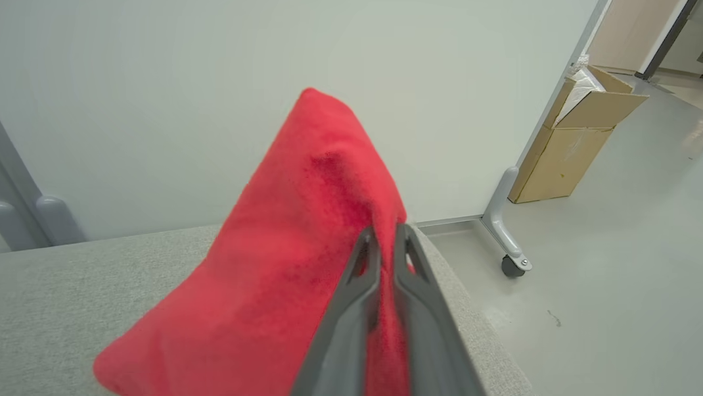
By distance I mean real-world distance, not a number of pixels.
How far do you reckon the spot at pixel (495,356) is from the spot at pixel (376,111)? It comes to 18.3 inches.
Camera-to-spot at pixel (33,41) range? It's 16.5 inches away.
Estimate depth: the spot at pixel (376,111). I'd estimate 24.5 inches.
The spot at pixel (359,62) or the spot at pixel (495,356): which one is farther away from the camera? The spot at pixel (359,62) is more distant.
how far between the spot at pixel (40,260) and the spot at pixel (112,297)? Looks like 3.6 inches.
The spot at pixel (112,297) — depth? 10.8 inches.
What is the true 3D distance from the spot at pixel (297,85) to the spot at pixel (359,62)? Approximately 4.4 inches.
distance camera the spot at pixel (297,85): It's 21.6 inches away.
